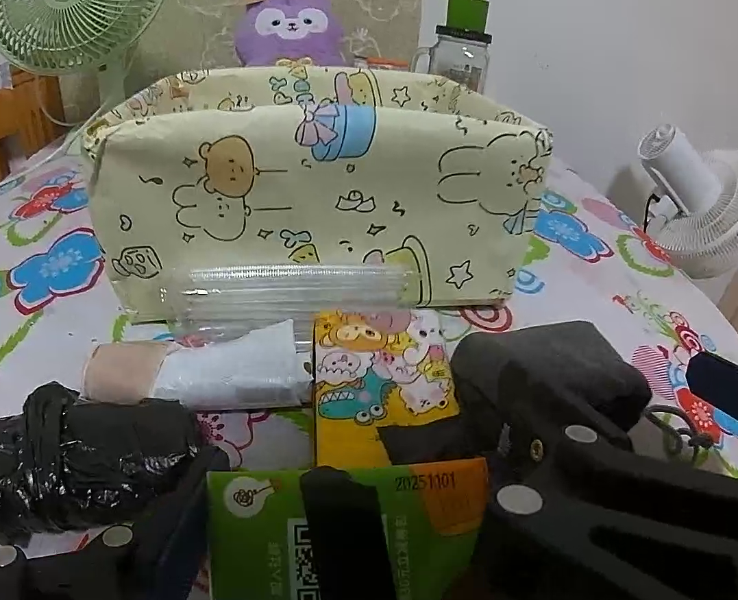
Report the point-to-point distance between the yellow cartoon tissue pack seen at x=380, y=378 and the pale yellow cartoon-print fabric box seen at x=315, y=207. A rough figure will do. 69 mm.
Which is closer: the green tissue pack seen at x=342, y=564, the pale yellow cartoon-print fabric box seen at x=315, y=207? The green tissue pack.
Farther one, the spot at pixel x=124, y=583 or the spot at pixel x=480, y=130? The spot at pixel x=480, y=130.
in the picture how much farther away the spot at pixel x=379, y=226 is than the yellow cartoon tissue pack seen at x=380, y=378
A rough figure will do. 28 mm.
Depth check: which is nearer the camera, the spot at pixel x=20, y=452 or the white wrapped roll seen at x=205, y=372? The spot at pixel x=20, y=452.
